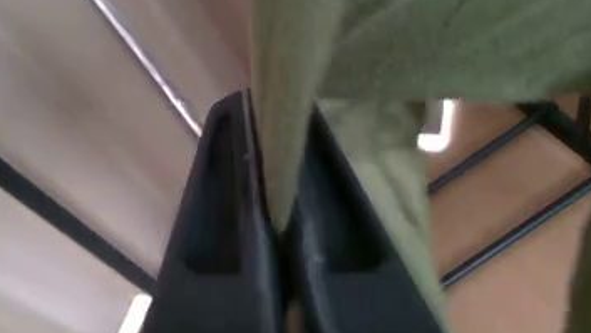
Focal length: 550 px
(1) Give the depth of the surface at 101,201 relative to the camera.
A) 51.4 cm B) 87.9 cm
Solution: B
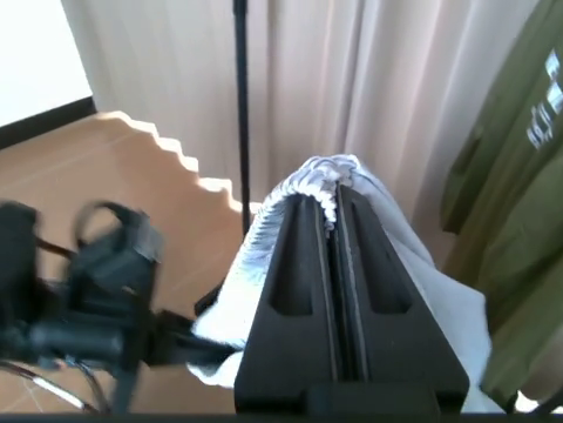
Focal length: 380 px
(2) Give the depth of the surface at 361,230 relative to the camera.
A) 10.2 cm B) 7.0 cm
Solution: A
